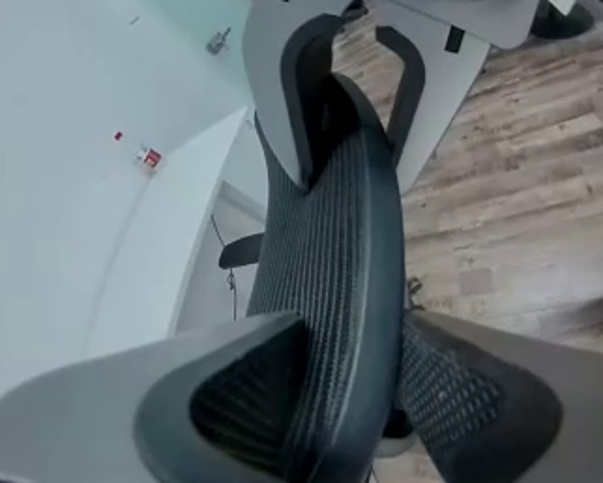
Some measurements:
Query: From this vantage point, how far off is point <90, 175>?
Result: 98.8 cm.
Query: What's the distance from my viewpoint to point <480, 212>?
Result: 110.5 cm.
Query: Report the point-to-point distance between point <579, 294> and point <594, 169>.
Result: 54.1 cm.
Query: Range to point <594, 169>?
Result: 78.2 cm.
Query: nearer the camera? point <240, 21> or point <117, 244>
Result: Point <117, 244>.
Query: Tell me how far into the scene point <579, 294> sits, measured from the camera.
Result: 74.8 cm.
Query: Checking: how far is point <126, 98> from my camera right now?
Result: 109.0 cm.
